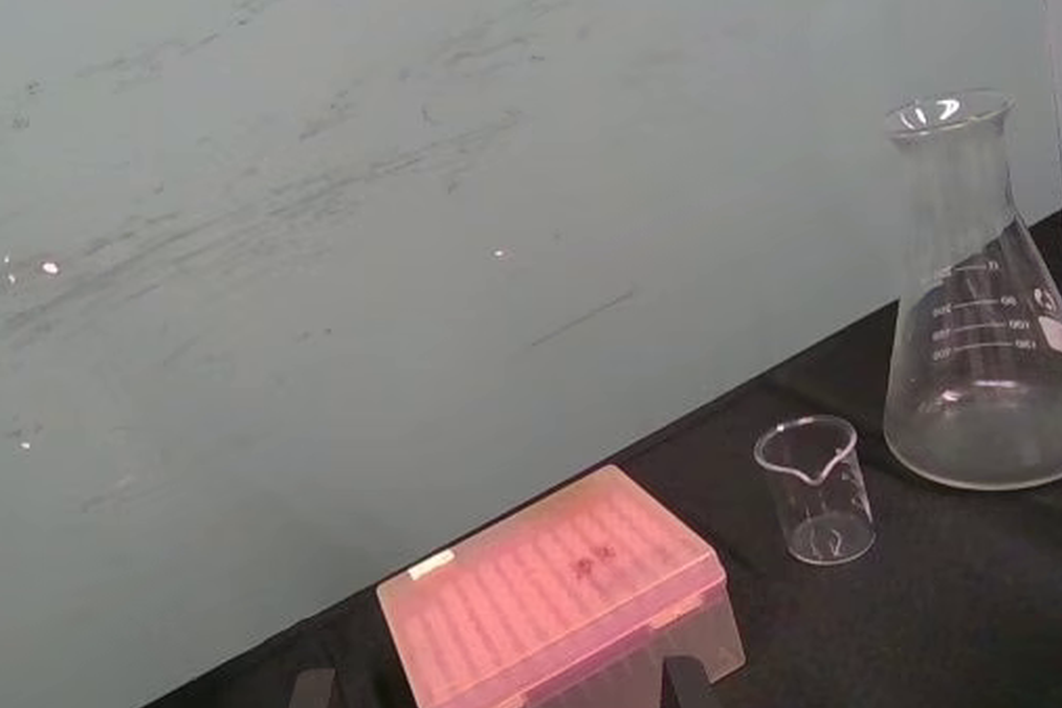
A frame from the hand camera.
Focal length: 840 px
Looking at the picture, what's the actual width of the small cup?
=> Around 3.4 centimetres
So how far is the pink box @ [549, 623] from the flask @ [989, 327]?
=> Around 19.6 centimetres
Estimate how far from the lens the pink box is.
=> Around 29.5 centimetres
